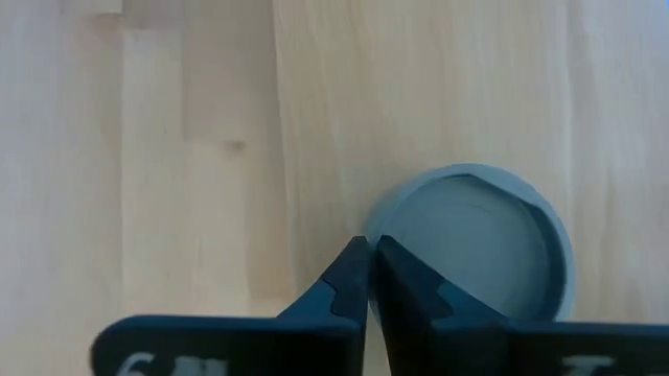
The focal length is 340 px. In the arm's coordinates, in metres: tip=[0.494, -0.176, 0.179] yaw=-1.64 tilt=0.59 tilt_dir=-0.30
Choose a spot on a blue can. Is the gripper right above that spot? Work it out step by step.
Blue can: at (476, 245)
Where the gripper would land: (318, 261)
Gap right in the picture ≈ 0.038 m
Gap up in the picture ≈ 0.002 m
Picture right, in the arm's axes = (cos(yaw), sin(yaw)) = (cos(-1.64), sin(-1.64)) = (-0.069, -0.998)
Picture up, in the arm's axes = (-sin(yaw), cos(yaw)) = (0.998, -0.069)
Move = gap right × picture right + gap up × picture up = 0.038 × (-0.069, -0.998) + 0.002 × (0.998, -0.069) = (-0.001, -0.038) m
Goal = tip + move = (0.494, -0.176) + (-0.001, -0.038) = (0.493, -0.214) m
Distance to move = √((-0.001)² + (-0.038)²) = 0.038 m
Lined up (within 0.02 m)? 0.038 ≥ 0.02, so no
